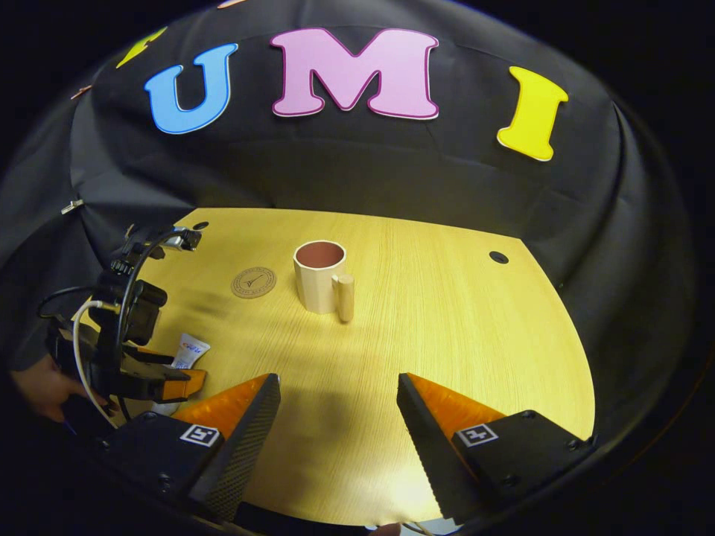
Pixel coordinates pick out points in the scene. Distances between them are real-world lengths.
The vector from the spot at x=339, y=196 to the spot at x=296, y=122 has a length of 25.3 cm.
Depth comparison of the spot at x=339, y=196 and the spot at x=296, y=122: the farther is the spot at x=339, y=196.
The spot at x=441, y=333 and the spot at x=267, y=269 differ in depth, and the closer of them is the spot at x=441, y=333.
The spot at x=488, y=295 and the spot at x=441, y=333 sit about 14.9 cm from each other.
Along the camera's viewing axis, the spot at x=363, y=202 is 61.3 cm out.
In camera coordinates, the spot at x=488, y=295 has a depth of 40.5 cm.
